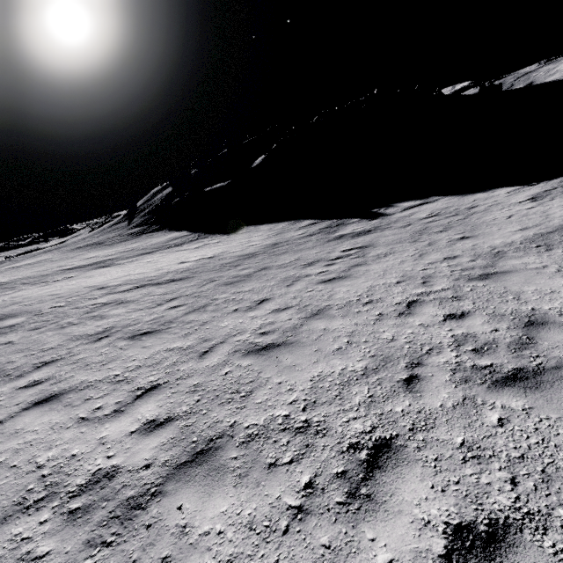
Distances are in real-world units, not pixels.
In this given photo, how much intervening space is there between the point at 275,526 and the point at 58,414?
4634 millimetres

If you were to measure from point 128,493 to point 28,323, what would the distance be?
11502 millimetres

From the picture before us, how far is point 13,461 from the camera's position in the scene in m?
4.19

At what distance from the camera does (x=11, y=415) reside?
5340mm

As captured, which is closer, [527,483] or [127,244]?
[527,483]

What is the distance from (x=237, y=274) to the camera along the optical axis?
12492 millimetres

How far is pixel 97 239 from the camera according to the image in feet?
159

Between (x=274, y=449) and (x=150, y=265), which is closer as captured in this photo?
(x=274, y=449)

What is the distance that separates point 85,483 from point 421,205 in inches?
776

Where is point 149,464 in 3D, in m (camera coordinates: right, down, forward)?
(-1.72, 2.38, 3.66)

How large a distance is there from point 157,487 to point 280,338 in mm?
3438

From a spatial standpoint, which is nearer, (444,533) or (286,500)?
(444,533)

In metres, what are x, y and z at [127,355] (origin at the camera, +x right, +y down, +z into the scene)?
(-3.75, 1.81, 6.84)

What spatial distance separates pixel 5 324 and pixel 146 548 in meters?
13.7

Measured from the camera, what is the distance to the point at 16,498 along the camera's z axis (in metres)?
3.56

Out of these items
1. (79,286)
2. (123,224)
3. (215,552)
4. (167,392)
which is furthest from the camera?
(123,224)

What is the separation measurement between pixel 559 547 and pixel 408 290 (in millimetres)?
5578

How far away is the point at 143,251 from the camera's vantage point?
28234 mm

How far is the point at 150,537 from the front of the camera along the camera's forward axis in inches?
111

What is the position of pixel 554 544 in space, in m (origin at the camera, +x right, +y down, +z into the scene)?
(2.13, 2.05, 2.20)

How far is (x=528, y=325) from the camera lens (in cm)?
495

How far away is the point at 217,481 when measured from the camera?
10.7ft

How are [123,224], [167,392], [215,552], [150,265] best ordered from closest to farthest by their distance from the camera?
[215,552] < [167,392] < [150,265] < [123,224]
